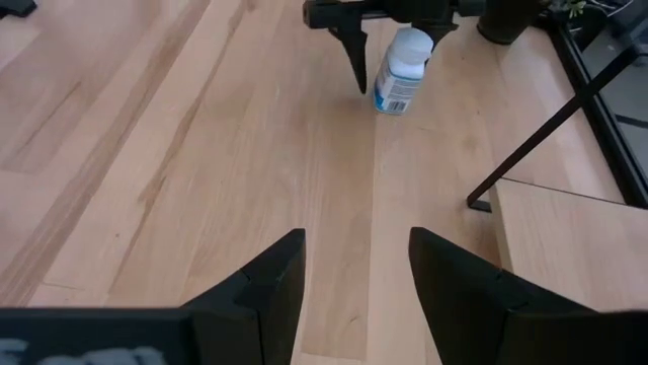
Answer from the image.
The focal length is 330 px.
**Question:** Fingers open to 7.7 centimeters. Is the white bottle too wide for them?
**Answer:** Nope.

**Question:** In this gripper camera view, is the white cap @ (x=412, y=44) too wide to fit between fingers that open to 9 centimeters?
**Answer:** Nope.

